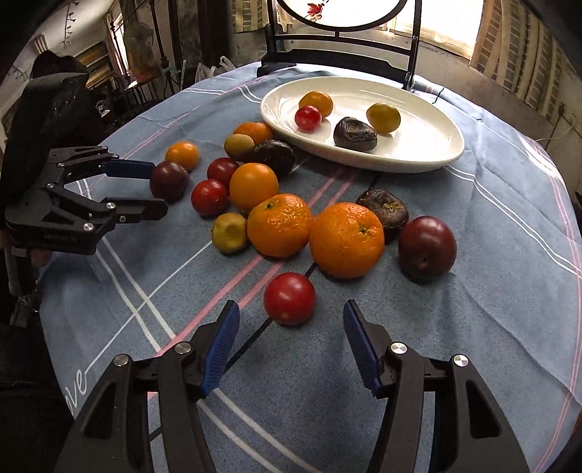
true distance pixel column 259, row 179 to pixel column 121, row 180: 20.9 cm
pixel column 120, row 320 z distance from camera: 12.1 cm
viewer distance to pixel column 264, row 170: 15.7 cm
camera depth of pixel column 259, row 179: 15.4 cm
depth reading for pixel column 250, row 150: 17.1 cm
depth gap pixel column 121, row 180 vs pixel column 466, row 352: 11.5 cm
